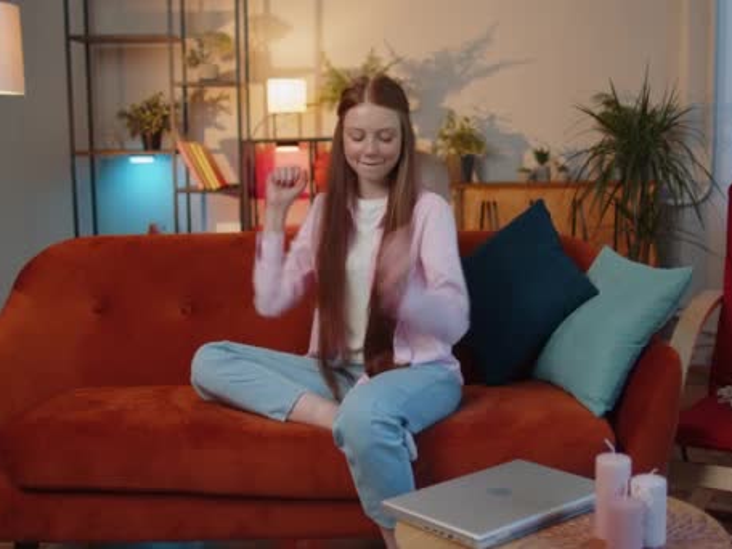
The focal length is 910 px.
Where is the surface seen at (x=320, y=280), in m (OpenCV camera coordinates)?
(-0.10, 0.01, 2.00)

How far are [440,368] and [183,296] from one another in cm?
79

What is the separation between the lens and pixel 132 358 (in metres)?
2.31

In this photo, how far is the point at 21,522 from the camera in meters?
1.93

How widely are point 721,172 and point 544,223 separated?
2599 millimetres

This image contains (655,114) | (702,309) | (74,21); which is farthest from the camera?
(74,21)

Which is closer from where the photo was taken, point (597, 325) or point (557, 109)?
point (597, 325)

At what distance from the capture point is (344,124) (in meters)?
2.00

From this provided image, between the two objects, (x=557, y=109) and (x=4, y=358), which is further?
(x=557, y=109)

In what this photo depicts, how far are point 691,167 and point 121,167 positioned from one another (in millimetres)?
3048

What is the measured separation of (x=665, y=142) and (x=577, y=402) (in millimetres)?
2536

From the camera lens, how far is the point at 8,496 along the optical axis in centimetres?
194

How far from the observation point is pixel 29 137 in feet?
15.4

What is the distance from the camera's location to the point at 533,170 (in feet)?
15.1

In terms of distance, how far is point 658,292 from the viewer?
1.87 metres

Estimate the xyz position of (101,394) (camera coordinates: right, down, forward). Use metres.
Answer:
(-0.60, 0.27, 2.13)

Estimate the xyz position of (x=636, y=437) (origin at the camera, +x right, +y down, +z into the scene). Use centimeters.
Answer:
(52, 32, 175)

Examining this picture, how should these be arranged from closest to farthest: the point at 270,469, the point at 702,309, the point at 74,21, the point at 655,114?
the point at 270,469
the point at 702,309
the point at 655,114
the point at 74,21

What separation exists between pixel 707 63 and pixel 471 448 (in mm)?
3283

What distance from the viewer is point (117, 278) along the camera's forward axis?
237cm

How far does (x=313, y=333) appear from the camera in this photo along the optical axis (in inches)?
83.3

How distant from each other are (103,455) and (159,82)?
3.59 metres

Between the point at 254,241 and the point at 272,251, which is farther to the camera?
the point at 254,241
